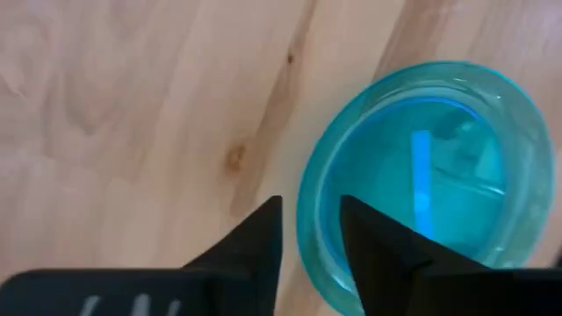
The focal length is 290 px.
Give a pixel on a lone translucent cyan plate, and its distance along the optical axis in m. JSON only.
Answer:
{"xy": [421, 175], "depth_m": 0.170}

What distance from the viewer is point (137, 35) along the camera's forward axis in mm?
134

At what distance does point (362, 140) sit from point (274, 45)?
0.071 metres

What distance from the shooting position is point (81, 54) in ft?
0.428

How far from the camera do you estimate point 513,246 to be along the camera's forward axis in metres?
0.188

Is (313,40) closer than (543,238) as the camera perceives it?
Yes

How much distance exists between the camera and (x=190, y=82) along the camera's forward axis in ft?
0.472

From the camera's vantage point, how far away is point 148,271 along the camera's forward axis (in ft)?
0.113

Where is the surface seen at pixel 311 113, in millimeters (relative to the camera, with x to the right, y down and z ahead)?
(16, -27, 161)

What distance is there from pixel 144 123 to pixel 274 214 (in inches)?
3.79

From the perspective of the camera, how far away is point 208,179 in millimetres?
158

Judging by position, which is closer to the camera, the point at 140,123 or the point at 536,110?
the point at 140,123

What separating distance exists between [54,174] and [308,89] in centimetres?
13.7

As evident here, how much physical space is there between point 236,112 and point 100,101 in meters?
0.066

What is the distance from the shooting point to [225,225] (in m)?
0.167

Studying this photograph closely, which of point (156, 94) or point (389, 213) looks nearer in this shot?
point (156, 94)

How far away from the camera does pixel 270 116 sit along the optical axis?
0.516 feet

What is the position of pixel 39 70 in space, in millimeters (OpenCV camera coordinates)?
(-111, -41, 129)
